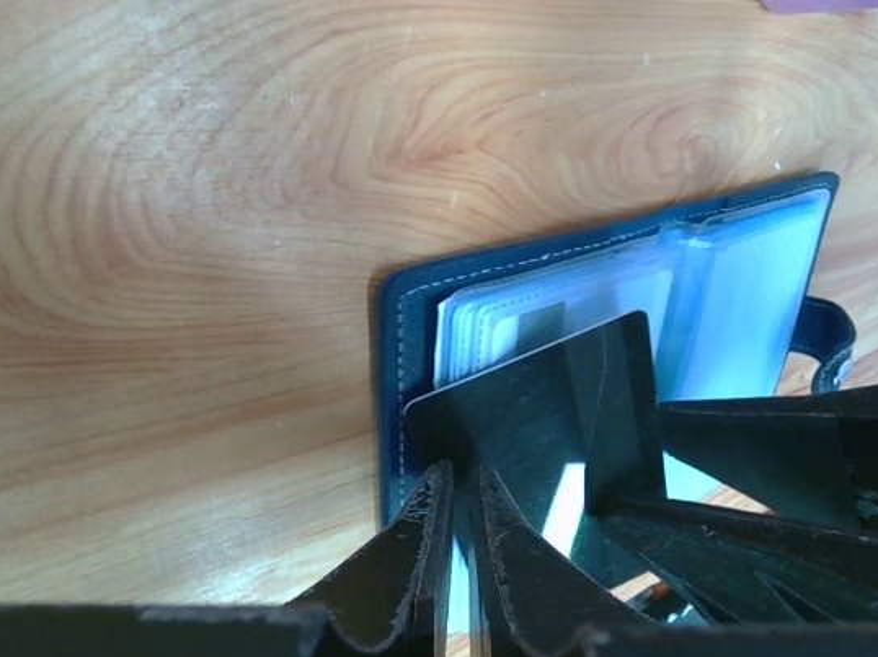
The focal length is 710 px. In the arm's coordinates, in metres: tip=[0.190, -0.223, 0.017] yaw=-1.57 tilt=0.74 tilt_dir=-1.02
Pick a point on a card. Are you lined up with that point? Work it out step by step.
Card: pixel (544, 408)
Spot straight below the gripper: (425, 453)
Error right in the picture ≈ 0.020 m
Error up in the picture ≈ 0.012 m
Picture right, in the arm's axes = (cos(yaw), sin(yaw)) = (cos(-1.57), sin(-1.57)) = (0.001, -1.000)
Picture up, in the arm's axes = (-sin(yaw), cos(yaw)) = (1.000, 0.001)
Move = error right · picture right + error up · picture up = 0.020 · (0.001, -1.000) + 0.012 · (1.000, 0.001) = (0.012, -0.020) m
Goal = tip + move = (0.190, -0.223) + (0.012, -0.020) = (0.202, -0.243) m
Length of the move = √(0.012² + (-0.020)²) = 0.023 m
Lined up (within 0.02 m)? 0.023 ≥ 0.02, so no
